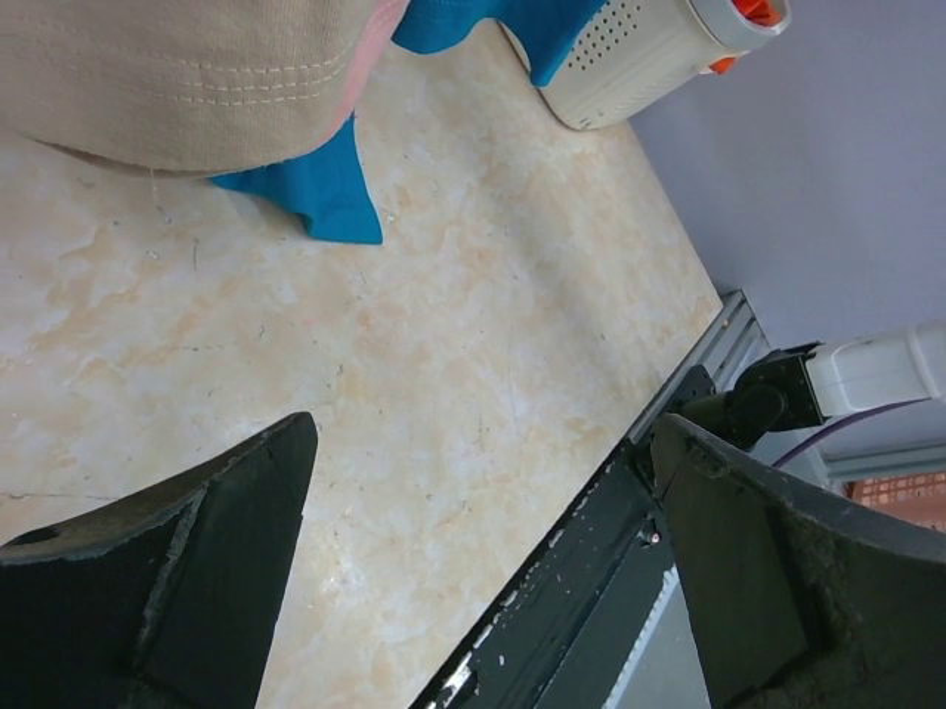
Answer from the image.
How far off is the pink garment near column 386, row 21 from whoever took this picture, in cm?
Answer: 18.8
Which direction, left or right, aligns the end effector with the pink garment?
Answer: left
